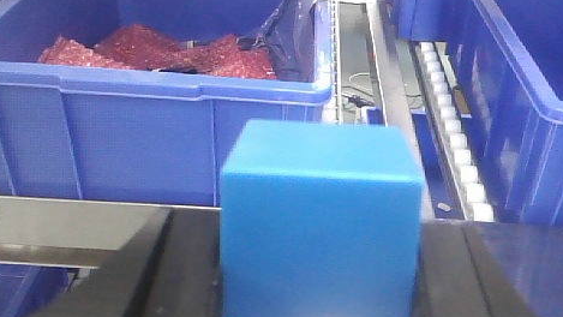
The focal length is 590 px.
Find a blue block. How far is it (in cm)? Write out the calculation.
Pixel: (322, 199)
Edge pixels: (223, 234), (418, 240)
Apparent span = √((418 − 223)² + (240 − 234)²) = 195 px
Physical span ≈ 3.3 cm
Depth = focal length × physical span / apparent span = 590 × 3.3 / 195 = 10.0 cm
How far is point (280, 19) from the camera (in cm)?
89.5
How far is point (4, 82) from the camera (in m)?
0.513
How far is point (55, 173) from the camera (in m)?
0.586
